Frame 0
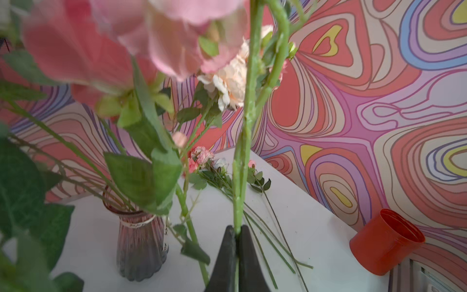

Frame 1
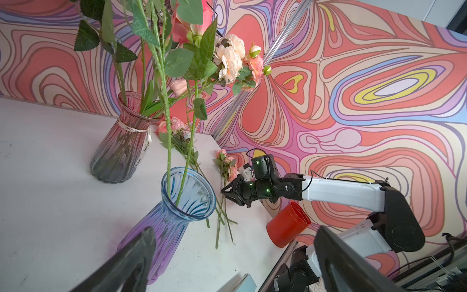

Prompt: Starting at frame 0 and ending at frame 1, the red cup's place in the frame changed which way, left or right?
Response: Left

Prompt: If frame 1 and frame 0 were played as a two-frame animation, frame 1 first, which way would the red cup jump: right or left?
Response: Right

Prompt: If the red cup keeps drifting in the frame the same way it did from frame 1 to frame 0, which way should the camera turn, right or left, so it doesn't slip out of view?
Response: Right

